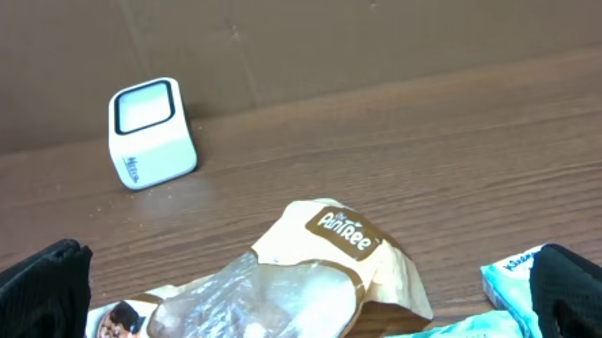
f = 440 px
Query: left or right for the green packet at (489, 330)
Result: right
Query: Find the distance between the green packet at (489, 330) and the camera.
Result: 23.5 cm
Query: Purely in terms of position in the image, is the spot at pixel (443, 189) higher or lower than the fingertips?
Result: higher
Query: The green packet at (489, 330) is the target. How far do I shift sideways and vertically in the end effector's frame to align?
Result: 9.0 cm to the right; 13.7 cm down
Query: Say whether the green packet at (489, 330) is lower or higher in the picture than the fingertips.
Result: lower
